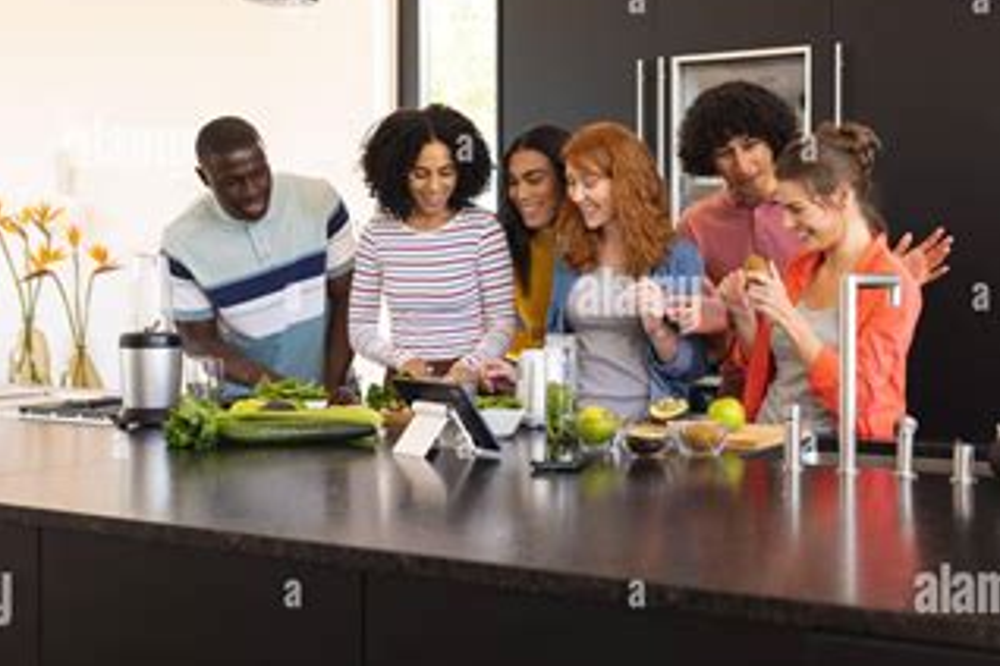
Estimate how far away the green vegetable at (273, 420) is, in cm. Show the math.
Edge pixels: (163, 425), (383, 423)
True size ≈ 39.5 cm
Size in pixels = √((383 - 163)² + (425 - 423)²) = 220 px
Focal length ≈ 1450 px
Depth = focal length · true size / size in pixels = 1450 · 39.5 / 220 = 260.3 cm
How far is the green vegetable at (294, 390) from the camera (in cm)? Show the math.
Edge pixels: (252, 392), (326, 392)
True size ≈ 14.5 cm
Size in pixels = 326 - 252 = 74 px
Depth = focal length · true size / size in pixels = 1450 · 14.5 / 74 = 284.1 cm
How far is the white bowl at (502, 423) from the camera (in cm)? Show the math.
Edge pixels: (480, 413), (524, 413)
True size ≈ 8.1 cm
Size in pixels = 524 - 480 = 44 px
Depth = focal length · true size / size in pixels = 1450 · 8.1 / 44 = 266.9 cm
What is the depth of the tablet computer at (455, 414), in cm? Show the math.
Edge pixels: (396, 377), (499, 452)
True size ≈ 21.8 cm
Size in pixels = √((499 - 396)² + (452 - 377)²) = 127 px
Depth = focal length · true size / size in pixels = 1450 · 21.8 / 127 = 248.9 cm
